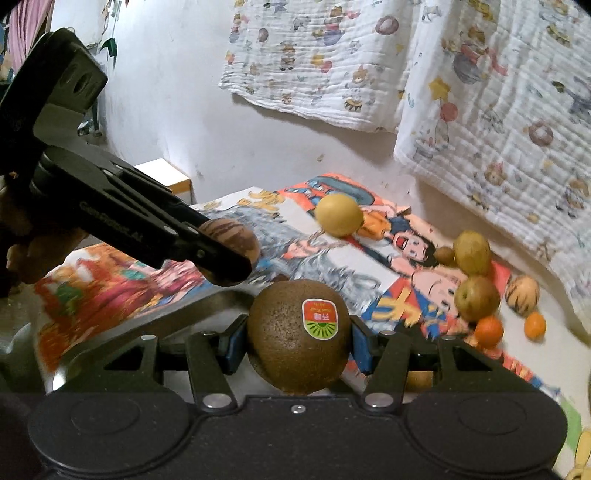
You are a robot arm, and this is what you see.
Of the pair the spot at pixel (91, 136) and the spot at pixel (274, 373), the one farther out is the spot at pixel (91, 136).
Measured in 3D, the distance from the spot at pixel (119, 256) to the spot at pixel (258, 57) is 51.4 centimetres.
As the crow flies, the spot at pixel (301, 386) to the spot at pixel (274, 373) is 1.3 centimetres.
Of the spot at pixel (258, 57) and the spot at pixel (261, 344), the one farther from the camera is the spot at pixel (258, 57).
